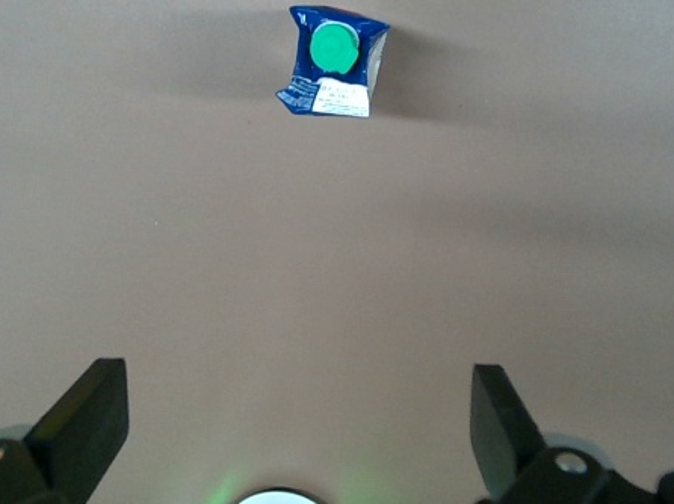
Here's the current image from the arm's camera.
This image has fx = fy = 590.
Operator: For the hand to aim right at the green cap located at (x=334, y=47), up or down according to its camera?
Robot: Up.
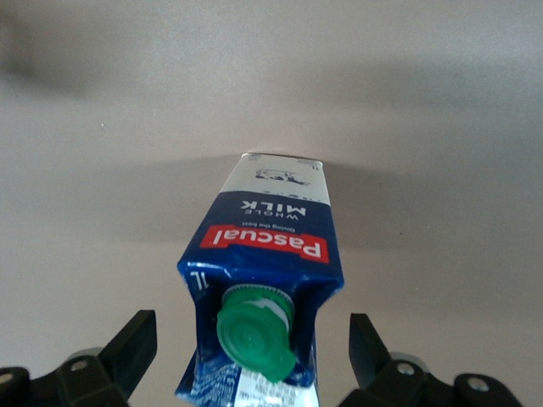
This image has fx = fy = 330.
Operator: For the hand to aim right at the green cap, up or down according to its camera?
Robot: Up.
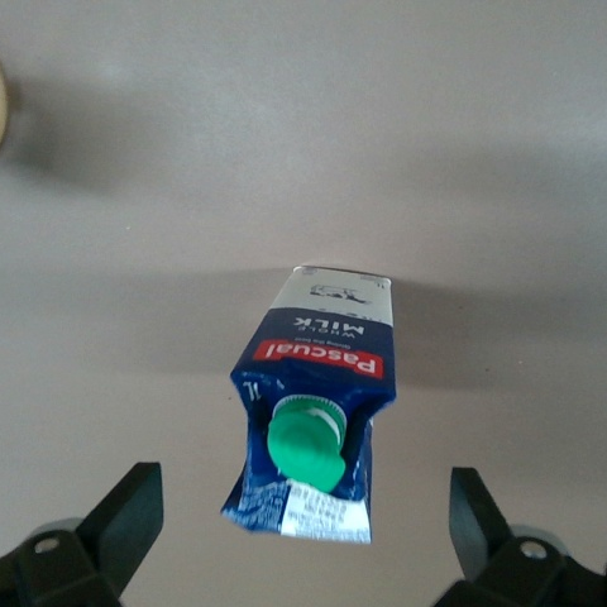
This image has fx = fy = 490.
Operator: For the hand to aim right at the green cap, up or down according to its camera?
Robot: Up.
